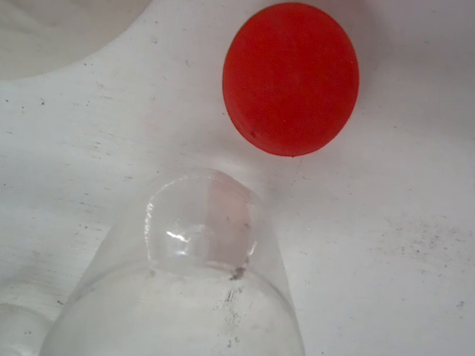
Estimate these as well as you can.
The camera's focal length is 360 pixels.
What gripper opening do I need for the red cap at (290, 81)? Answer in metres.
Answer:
approx. 0.064 metres
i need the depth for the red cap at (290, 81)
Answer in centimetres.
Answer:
approx. 16.7 centimetres
